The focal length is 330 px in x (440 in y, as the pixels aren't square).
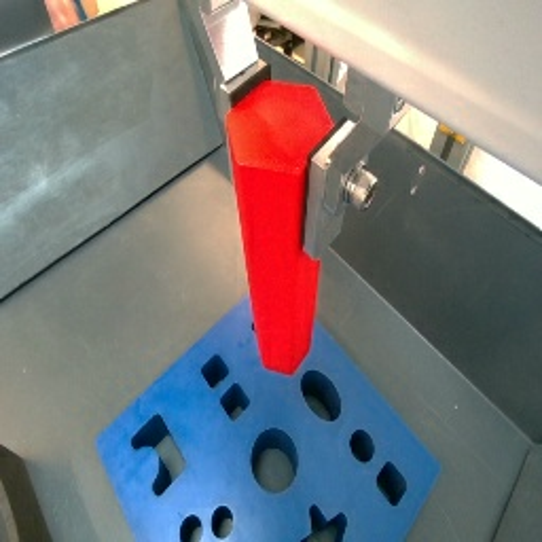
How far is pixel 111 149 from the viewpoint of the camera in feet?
1.60

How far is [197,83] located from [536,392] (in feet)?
1.80

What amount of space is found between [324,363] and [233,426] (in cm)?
10.4

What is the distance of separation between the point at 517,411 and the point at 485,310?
0.314 ft

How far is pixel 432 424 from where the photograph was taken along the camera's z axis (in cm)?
36.3

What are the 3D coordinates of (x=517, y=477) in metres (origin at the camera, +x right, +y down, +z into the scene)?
(0.262, 0.161, 0.339)

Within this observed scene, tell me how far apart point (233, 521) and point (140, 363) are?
186 millimetres

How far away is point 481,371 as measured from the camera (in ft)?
1.22

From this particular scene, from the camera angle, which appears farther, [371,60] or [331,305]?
[331,305]

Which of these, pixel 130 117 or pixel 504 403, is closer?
pixel 504 403

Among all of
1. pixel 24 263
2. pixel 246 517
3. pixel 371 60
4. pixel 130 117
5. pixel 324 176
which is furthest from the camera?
pixel 130 117

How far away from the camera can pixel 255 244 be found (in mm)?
149

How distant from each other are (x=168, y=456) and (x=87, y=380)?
0.12 m

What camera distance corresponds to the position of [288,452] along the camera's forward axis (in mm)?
329

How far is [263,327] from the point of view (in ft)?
0.62

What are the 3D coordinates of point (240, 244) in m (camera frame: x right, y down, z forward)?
(-0.036, -0.029, 0.480)

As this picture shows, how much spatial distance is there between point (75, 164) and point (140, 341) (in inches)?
8.77

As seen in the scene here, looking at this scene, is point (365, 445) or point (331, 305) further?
point (331, 305)

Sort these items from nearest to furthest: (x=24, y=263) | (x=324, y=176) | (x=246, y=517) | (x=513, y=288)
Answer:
1. (x=324, y=176)
2. (x=246, y=517)
3. (x=513, y=288)
4. (x=24, y=263)

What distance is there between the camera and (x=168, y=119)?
525 mm

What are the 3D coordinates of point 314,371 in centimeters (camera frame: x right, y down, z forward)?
(5.1, 7.8, 34.1)

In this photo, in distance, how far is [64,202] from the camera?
46.3 centimetres

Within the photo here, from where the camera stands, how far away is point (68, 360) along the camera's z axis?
39.4 cm
